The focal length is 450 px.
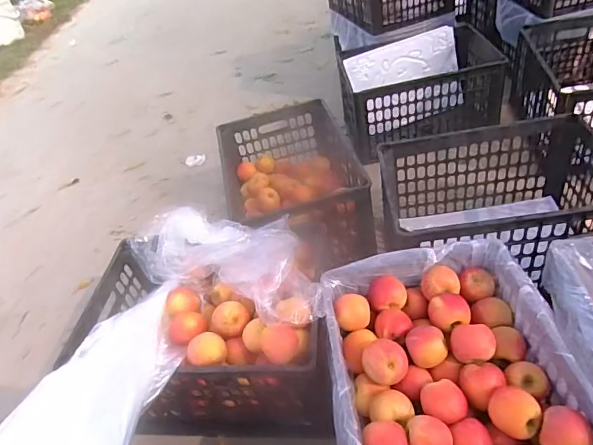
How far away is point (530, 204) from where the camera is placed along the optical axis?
1.148m

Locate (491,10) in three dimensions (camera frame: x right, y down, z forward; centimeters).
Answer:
(71.2, -77.5, 162.5)

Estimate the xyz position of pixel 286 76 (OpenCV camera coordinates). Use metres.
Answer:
(-0.045, -0.646, 1.971)

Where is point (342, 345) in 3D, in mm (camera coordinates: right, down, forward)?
(78, 209, 753)

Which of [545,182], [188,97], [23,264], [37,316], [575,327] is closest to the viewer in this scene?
[575,327]

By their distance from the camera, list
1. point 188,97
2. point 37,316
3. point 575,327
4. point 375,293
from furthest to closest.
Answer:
point 188,97
point 37,316
point 375,293
point 575,327

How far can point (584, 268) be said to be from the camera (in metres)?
0.744

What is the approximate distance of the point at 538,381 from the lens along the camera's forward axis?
66.0cm

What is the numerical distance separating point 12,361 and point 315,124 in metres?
1.078

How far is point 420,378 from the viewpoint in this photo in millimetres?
710

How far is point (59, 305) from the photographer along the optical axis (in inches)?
52.00

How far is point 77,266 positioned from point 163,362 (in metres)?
0.787

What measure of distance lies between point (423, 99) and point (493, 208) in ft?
1.275

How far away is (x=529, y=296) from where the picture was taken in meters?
0.698

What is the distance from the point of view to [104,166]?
1.779m

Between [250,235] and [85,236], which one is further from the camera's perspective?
[85,236]

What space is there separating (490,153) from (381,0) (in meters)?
0.709

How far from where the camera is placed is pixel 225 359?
783 mm

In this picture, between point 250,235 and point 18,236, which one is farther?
point 18,236

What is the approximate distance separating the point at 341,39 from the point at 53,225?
4.165 ft

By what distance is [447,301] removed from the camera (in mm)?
749

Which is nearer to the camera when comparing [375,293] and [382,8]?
[375,293]

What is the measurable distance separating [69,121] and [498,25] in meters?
1.890
